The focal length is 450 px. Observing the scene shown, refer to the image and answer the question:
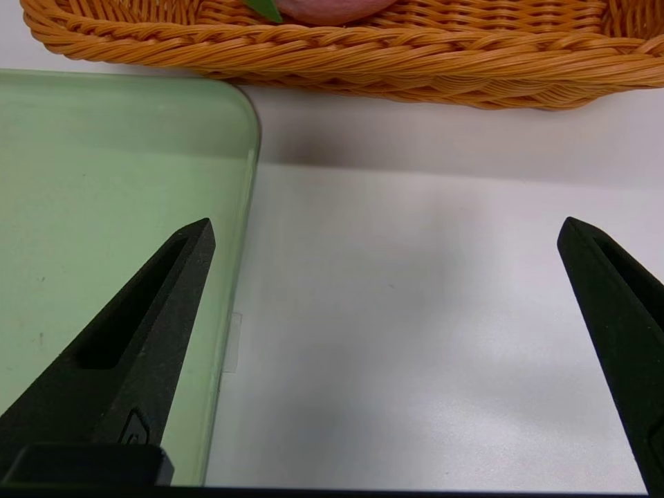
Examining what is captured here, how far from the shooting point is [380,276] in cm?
23.4

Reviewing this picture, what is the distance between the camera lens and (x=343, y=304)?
0.766 ft

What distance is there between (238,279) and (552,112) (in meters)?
0.192

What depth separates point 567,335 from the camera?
0.215 m

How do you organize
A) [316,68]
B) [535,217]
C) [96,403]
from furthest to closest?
[535,217], [316,68], [96,403]

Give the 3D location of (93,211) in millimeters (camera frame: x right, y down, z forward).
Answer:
(-137, -21, 262)

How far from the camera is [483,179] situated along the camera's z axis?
9.30 inches

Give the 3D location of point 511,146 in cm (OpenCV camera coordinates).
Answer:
(9.6, -5.5, 23.7)

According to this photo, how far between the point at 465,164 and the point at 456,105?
0.035 meters

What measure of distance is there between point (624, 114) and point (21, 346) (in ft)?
1.155

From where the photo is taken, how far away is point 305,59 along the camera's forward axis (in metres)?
0.166

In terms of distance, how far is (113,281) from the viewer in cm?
25.2

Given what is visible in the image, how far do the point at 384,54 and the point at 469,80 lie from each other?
5.1 cm

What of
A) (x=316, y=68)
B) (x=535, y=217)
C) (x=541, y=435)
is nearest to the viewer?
(x=316, y=68)

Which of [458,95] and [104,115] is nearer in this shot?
[458,95]

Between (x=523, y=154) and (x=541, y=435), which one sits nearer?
(x=541, y=435)

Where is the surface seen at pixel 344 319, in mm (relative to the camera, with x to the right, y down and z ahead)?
(7, 37, 232)

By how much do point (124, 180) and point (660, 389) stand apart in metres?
0.267

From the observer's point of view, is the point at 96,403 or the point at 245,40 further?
the point at 245,40

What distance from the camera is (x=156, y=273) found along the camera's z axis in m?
0.095

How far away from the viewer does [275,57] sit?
16.9 cm

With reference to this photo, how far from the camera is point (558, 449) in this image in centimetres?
20.6

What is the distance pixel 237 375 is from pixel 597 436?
0.581ft
